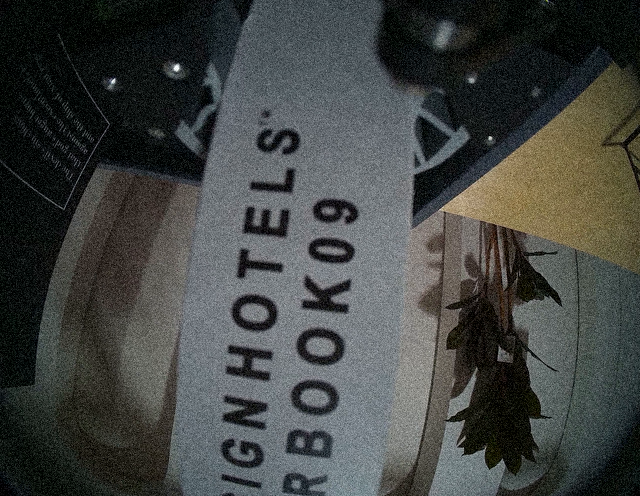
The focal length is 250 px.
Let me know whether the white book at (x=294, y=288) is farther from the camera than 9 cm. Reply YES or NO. NO
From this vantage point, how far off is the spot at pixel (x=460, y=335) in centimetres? 112.1 cm
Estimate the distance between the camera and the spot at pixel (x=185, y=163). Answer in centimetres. 21.9 cm
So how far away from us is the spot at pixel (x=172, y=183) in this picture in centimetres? 147.0 cm
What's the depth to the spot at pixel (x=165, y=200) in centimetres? 143.7 cm
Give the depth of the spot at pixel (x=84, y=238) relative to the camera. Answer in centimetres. 113.2 cm
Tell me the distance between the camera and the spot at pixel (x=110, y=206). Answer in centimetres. 128.7 cm
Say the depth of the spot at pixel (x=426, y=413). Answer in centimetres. 124.1 cm
